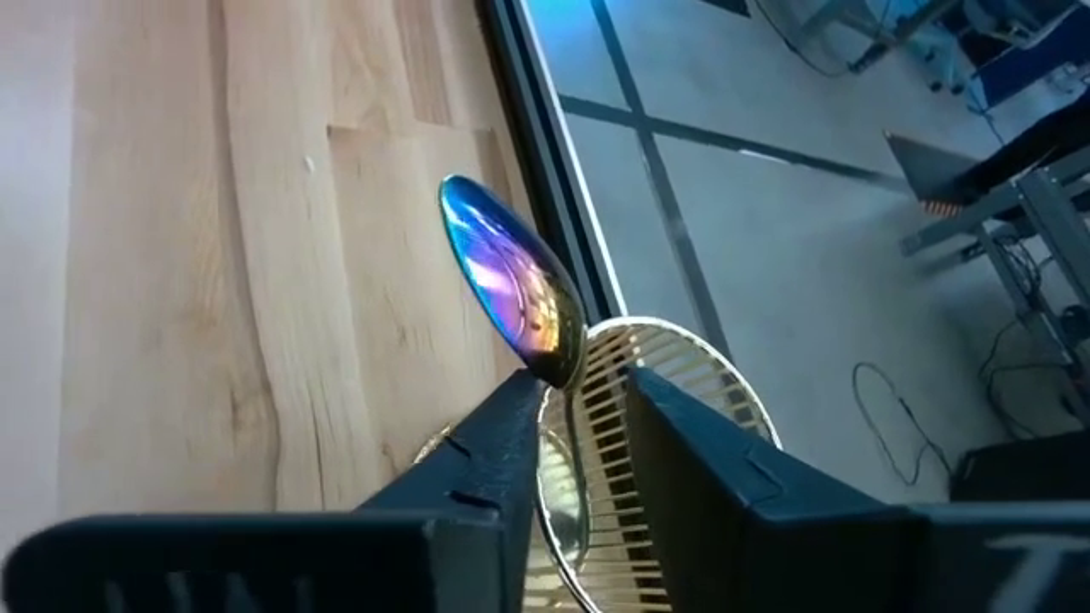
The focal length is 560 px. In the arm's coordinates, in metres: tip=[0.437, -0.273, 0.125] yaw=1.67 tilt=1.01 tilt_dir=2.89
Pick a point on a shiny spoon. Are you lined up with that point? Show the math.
Shiny spoon: pixel (510, 285)
Going straight down, the gripper lands at: (412, 511)
Offset right in the picture ≈ -0.021 m, after correcting for the viewing angle (in raw pixels, the point is right of the landing spot)
Offset up in the picture ≈ 0.017 m
Picture right, in the arm's axes = (cos(yaw), sin(yaw)) = (cos(1.67), sin(1.67)) = (-0.099, 0.995)
Picture up, in the arm's axes = (-sin(yaw), cos(yaw)) = (-0.995, -0.099)
Move = offset right × picture right + offset up × picture up = -0.021 × (-0.099, 0.995) + 0.017 × (-0.995, -0.099) = (-0.015, -0.023) m
Target = tip + move = (0.437, -0.273) + (-0.015, -0.023) = (0.422, -0.296) m
Length of the move = √((-0.015)² + (-0.023)²) = 0.027 m
Lined up (within 0.02 m)? 0.027 ≥ 0.02, so no
